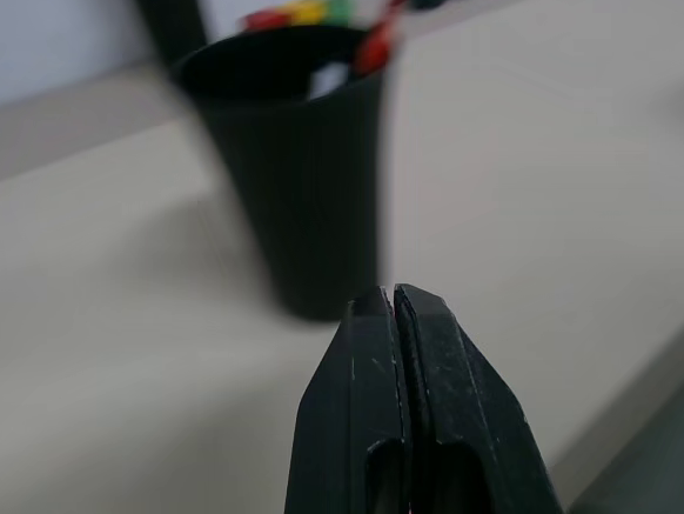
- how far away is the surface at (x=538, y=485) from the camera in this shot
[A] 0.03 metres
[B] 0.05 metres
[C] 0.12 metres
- B
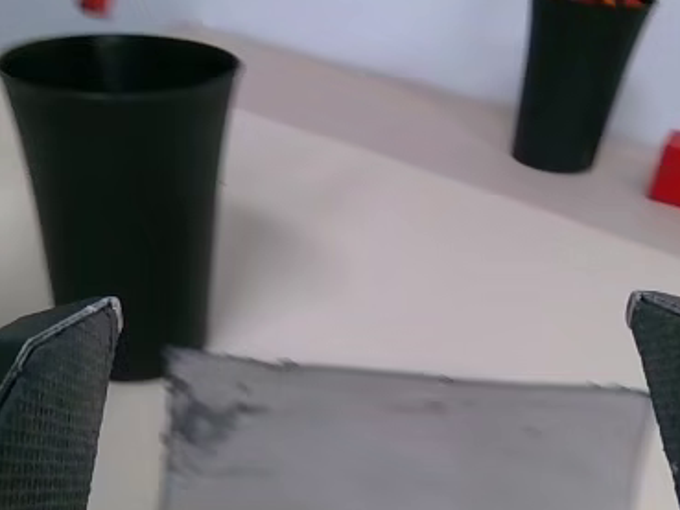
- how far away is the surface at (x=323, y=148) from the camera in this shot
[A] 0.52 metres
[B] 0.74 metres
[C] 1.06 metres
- A
